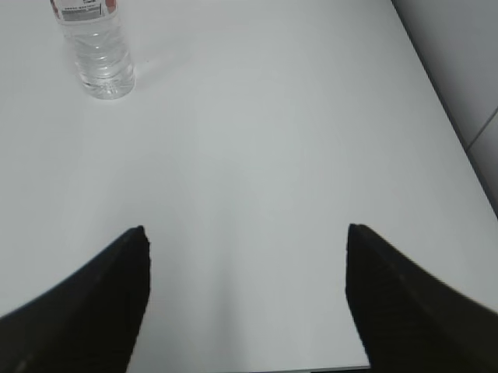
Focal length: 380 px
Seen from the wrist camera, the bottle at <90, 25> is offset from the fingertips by 14.9 cm to the left.
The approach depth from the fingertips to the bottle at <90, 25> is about 31.3 cm.
